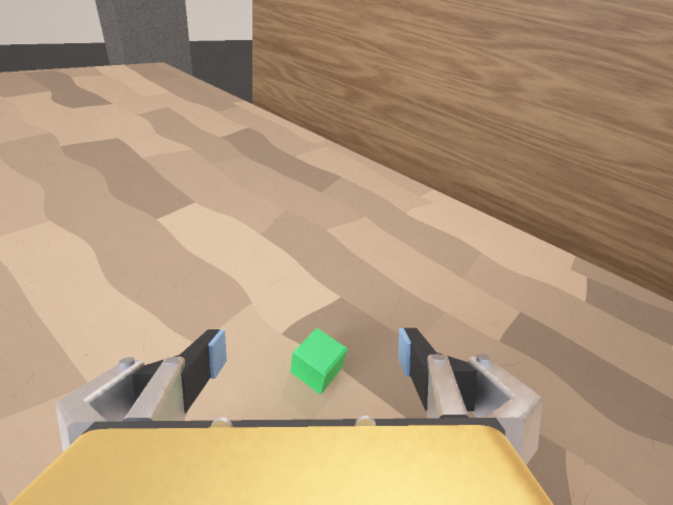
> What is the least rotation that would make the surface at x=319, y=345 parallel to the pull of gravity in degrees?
90°
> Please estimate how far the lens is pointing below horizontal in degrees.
39°
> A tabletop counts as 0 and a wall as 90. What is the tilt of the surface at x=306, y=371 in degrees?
90°
